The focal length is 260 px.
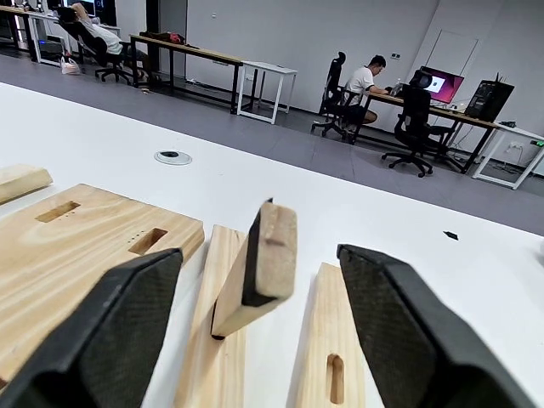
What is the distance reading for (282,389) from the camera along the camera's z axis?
17.3 centimetres

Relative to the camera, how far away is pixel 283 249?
99 mm

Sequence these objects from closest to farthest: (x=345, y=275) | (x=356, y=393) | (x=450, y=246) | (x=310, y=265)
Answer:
(x=345, y=275), (x=356, y=393), (x=310, y=265), (x=450, y=246)

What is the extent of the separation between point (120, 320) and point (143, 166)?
376 mm

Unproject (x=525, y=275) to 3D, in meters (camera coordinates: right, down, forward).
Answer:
(0.343, 0.066, 0.339)

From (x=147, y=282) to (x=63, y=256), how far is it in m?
0.151

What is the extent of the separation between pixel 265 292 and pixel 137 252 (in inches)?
6.10

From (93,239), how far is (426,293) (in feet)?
0.718

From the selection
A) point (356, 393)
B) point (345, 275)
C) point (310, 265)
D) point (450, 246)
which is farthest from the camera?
point (450, 246)

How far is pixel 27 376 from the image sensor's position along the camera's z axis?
4.5 cm

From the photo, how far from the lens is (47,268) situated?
16.9 cm

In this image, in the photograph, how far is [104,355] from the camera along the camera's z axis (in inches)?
2.19

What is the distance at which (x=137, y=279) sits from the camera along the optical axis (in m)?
0.069

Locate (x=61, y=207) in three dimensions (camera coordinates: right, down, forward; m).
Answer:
(-0.177, -0.016, 0.222)

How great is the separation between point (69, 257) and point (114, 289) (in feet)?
0.503

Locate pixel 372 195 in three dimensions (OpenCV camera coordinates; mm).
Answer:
(183, -54, 449)

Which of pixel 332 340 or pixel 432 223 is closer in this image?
pixel 332 340

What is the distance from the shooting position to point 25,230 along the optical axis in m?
0.191

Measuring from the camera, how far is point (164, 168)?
393 millimetres

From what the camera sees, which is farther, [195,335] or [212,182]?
[212,182]

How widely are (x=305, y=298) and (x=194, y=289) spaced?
0.100 m

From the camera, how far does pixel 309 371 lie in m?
0.158

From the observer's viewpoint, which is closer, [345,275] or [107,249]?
[345,275]
